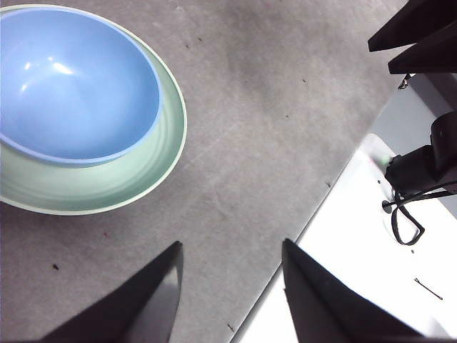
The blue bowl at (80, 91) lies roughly 22.8 cm from the fingertips.
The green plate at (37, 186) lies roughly 17.4 cm from the fingertips.
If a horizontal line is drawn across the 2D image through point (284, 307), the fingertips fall above it.
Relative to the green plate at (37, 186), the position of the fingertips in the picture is lower.
